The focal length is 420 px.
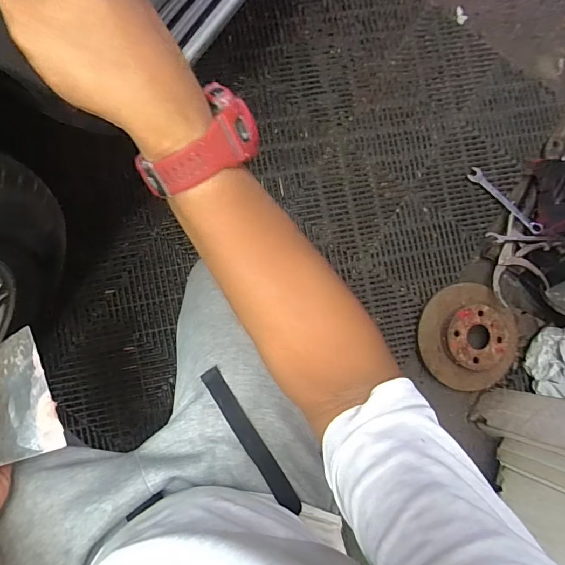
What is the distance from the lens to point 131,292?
33.54 inches

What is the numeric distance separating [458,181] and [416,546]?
2.960 ft

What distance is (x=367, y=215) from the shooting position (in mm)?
952

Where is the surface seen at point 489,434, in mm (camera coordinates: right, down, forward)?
(429, 322, 898)

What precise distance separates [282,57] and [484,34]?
484 mm

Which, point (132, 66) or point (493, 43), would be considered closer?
point (132, 66)

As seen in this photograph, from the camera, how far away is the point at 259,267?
27.3cm

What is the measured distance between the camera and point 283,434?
51.7 cm

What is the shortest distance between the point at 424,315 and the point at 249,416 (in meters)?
0.55

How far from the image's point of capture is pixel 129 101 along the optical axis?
21.8 cm

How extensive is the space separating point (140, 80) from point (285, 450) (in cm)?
43.9

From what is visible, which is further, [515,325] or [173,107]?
[515,325]

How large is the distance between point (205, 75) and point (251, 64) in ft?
0.35

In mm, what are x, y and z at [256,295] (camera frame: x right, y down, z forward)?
(-18, 10, 280)

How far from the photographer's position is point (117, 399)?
2.718 feet

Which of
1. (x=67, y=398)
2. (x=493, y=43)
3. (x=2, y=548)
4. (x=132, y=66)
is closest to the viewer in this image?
(x=132, y=66)

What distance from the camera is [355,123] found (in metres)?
0.98

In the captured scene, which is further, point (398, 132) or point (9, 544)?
point (398, 132)

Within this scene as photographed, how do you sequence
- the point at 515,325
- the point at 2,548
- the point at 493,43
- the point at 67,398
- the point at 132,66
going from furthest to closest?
the point at 493,43 → the point at 515,325 → the point at 67,398 → the point at 2,548 → the point at 132,66

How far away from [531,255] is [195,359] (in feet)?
2.58

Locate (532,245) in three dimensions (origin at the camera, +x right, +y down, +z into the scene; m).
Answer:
(0.529, -0.075, 0.951)

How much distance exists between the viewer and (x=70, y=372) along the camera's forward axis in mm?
824

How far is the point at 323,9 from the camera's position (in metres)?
1.00
